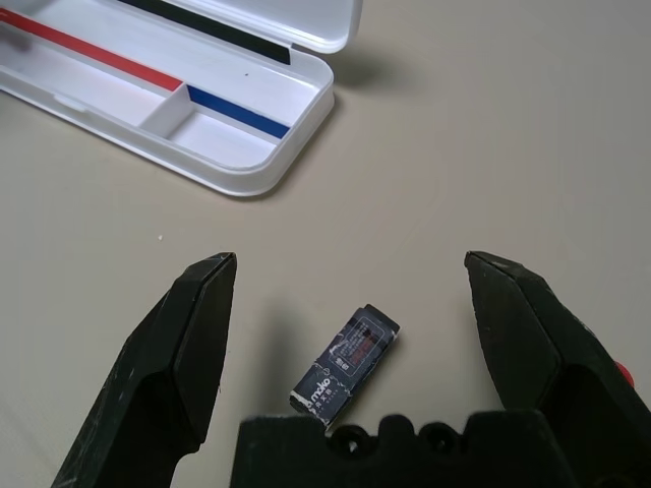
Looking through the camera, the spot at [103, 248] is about 0.161 m away.
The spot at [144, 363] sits 0.075 m from the camera.
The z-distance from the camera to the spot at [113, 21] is 0.229 m.
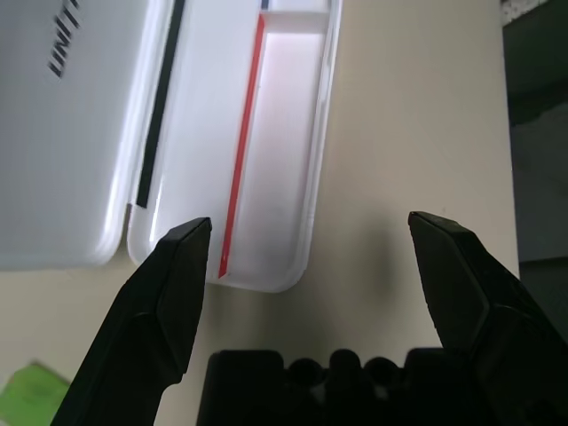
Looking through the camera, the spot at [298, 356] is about 0.162 m away.
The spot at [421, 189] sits 0.165 m from the camera.
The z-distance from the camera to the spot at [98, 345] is 0.070 m.
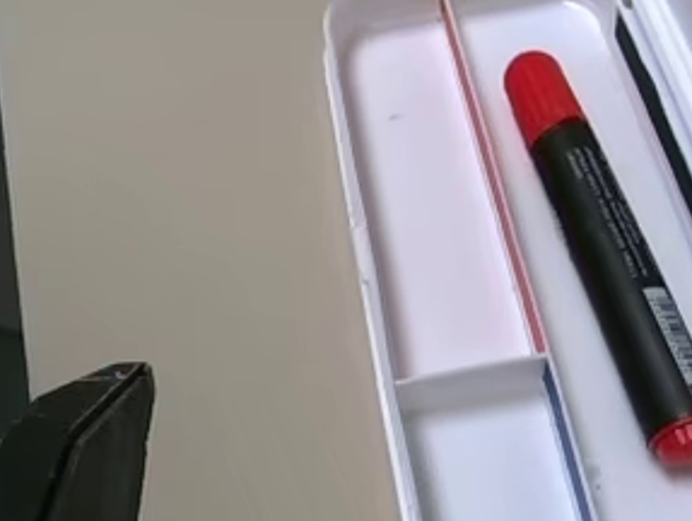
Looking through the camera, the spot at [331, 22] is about 0.296 m away.
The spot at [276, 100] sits 0.290 m from the camera.
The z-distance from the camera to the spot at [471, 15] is 0.298 m.
